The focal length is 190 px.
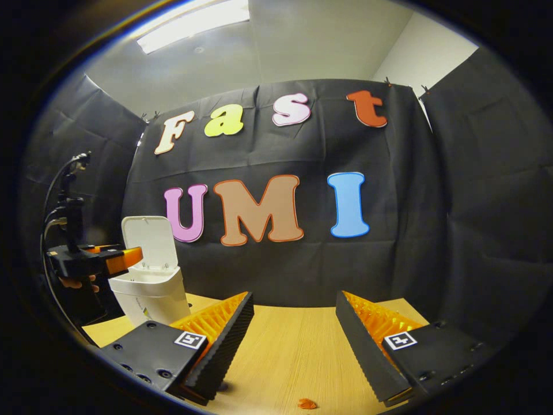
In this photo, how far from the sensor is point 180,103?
45.54 inches

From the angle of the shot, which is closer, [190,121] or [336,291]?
[336,291]

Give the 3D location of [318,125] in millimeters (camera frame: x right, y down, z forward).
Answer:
(180, -426, 778)

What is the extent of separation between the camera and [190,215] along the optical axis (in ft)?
2.750

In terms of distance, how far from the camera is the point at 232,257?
784 millimetres

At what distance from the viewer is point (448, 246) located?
57.8 cm

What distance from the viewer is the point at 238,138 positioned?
86.9cm

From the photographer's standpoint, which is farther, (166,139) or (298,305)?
(166,139)

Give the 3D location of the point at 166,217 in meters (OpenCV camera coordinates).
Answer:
(-0.559, 0.039, 0.847)

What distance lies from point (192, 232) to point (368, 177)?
0.824 m

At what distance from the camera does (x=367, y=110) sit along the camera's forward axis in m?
0.757

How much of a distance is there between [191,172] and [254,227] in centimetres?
46.5

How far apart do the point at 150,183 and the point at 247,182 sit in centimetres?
64.3

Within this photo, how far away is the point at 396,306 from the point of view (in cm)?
55.1

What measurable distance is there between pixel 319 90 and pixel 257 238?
91.7cm

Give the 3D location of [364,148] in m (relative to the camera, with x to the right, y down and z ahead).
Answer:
(0.378, -0.301, 0.733)

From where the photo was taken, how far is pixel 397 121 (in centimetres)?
70.5

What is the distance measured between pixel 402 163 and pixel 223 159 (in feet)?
2.682

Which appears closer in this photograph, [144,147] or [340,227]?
[340,227]

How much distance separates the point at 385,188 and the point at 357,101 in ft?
1.789

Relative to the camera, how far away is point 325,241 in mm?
717
